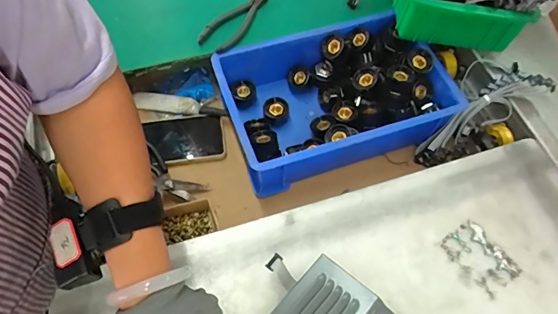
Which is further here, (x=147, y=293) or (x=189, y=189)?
(x=189, y=189)

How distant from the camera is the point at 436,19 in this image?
0.55 m

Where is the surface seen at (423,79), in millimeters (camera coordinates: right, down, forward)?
(205, -109, 580)

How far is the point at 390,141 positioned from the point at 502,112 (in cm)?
16.9

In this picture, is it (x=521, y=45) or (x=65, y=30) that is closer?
(x=65, y=30)

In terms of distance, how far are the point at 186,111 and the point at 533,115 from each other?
0.48 metres

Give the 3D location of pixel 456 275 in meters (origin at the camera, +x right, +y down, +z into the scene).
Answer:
(0.194, 0.129, 0.449)

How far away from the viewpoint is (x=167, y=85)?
644mm

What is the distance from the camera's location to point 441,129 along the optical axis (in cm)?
56.3

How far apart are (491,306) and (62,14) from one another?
0.47 meters

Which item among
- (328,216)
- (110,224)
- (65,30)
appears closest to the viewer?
(65,30)

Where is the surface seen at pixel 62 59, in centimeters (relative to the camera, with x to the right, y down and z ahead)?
(-15.1, -6.8, 29.2)

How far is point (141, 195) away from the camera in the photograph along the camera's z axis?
0.34m

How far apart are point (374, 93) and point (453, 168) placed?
14.7cm

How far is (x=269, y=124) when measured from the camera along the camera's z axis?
0.59 m

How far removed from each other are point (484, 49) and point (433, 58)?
0.08 meters

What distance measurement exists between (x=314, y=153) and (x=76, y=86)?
10.79 inches

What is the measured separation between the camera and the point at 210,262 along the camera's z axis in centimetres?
44.4

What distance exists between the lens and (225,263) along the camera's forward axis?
0.45 m

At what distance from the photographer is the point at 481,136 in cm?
55.9

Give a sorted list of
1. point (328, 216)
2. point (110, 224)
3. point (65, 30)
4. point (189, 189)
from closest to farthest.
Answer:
point (65, 30) → point (110, 224) → point (328, 216) → point (189, 189)

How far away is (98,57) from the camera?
1.046 feet

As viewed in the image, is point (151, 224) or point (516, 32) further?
point (516, 32)
